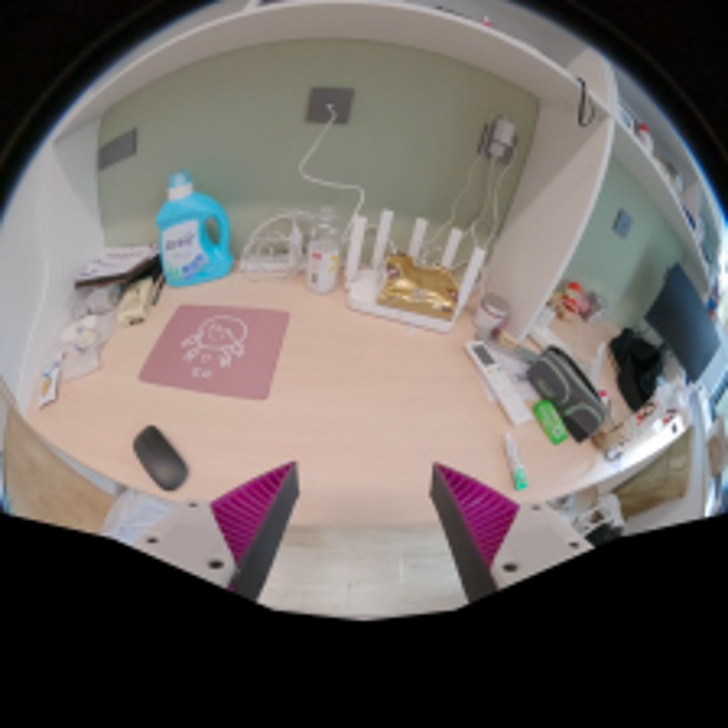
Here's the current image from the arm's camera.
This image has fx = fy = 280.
Give a pixel on the blue detergent bottle, and its distance along the optical axis in centimeters. Not visible? Then just say "skip".
Answer: (193,229), 47 cm
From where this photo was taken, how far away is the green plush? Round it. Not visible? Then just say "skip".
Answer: skip
Give a pixel on the dark grey mouse, and its distance along the optical axis in centimeters. Not visible? Then just say "skip".
Answer: (160,456), 30 cm
Work out how far the point at (550,381) is from the point at (261,216). Round it.
Answer: 73 cm
Tell me the distance from the viewpoint to the light wooden desk at pixel (359,407). Round it. Not visible? Then just say "skip".
Answer: 43 cm
